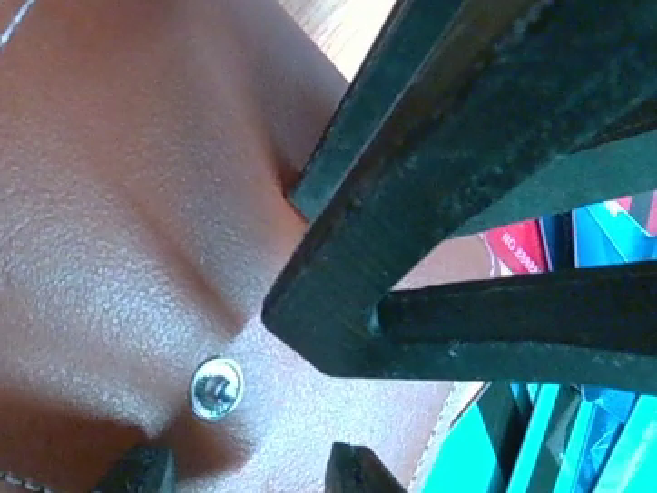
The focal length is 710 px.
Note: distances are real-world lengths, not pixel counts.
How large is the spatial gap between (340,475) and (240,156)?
0.147 feet

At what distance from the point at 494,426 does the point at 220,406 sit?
0.092 m

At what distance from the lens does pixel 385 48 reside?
9.2 cm

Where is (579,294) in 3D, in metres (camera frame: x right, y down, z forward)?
(0.027, 0.005, 0.080)

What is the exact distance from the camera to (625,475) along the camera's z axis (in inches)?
8.03

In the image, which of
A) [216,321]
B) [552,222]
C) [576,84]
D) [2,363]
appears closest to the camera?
[576,84]

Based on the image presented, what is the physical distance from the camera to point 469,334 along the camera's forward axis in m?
0.082

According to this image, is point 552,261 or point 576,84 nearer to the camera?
point 576,84

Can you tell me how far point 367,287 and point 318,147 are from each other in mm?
32

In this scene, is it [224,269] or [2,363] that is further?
[224,269]

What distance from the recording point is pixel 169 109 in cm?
9.0

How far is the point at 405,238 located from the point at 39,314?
4.2 cm

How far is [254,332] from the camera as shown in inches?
4.05

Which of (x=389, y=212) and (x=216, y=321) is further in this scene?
(x=216, y=321)

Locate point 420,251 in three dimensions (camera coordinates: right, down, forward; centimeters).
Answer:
(0.9, 0.0, 7.1)

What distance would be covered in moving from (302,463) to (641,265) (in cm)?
5.8

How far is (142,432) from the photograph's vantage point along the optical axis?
91 mm

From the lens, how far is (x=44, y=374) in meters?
0.080

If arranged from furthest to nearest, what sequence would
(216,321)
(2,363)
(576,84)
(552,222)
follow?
(552,222), (216,321), (2,363), (576,84)

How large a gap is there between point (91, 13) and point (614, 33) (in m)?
0.060

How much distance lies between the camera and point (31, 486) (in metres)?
0.081

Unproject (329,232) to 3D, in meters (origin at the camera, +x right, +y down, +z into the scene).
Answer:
(0.000, -0.001, 0.075)

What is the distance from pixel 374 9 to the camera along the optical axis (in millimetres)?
135
